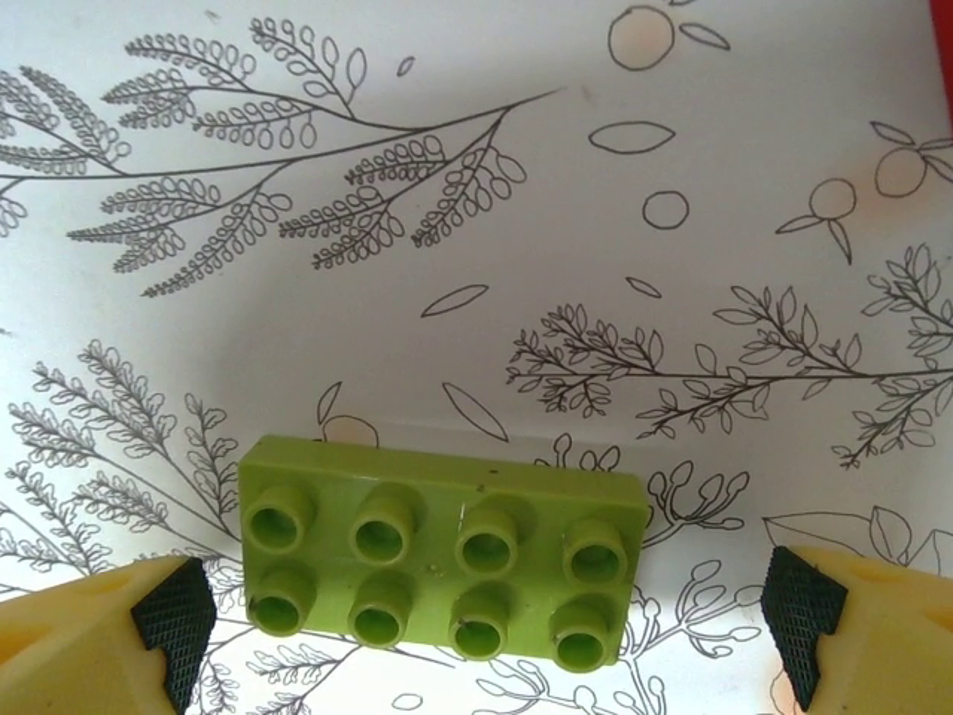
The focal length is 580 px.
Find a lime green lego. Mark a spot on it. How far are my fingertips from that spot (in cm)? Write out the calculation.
Where the fingertips would meet: pixel (488, 578), depth ≈ 9.3 cm
Lime green lego: pixel (444, 553), depth ≈ 9.1 cm
Forward = object depth - fingertip depth = 9.1 - 9.3 = -0.2 cm
Right of the fingertips ≈ -0.7 cm
Down from the fingertips ≈ -0.5 cm
Distance = √(forward² + right² + down²) = √((-0.2)² + (-0.7)² + (-0.5)²) = 0.9 cm
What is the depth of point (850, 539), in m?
0.096
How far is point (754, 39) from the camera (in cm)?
7.5
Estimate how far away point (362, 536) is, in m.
0.089
